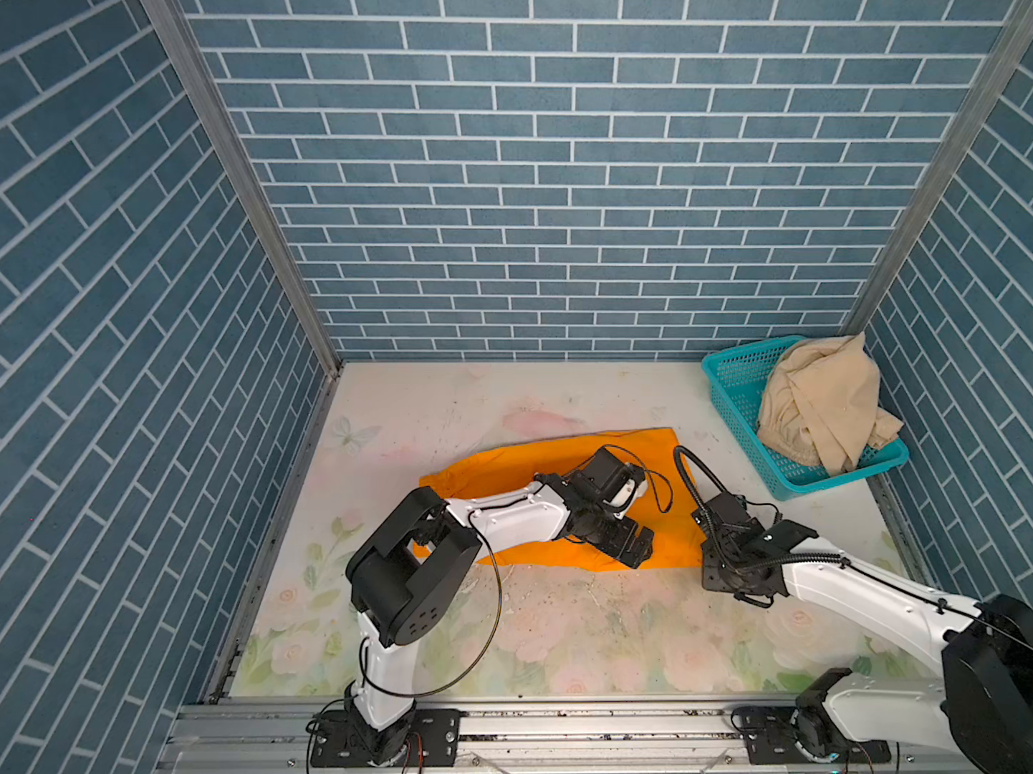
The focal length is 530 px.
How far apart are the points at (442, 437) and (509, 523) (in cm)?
57.2
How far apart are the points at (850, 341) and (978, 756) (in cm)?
73.5
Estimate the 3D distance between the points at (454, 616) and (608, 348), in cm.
68.7
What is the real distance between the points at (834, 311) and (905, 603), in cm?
85.1
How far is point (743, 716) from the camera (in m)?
0.766
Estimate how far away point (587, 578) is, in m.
0.911
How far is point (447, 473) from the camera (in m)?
0.979
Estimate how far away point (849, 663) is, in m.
0.822
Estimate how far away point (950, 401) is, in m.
0.909
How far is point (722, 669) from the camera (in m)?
0.821
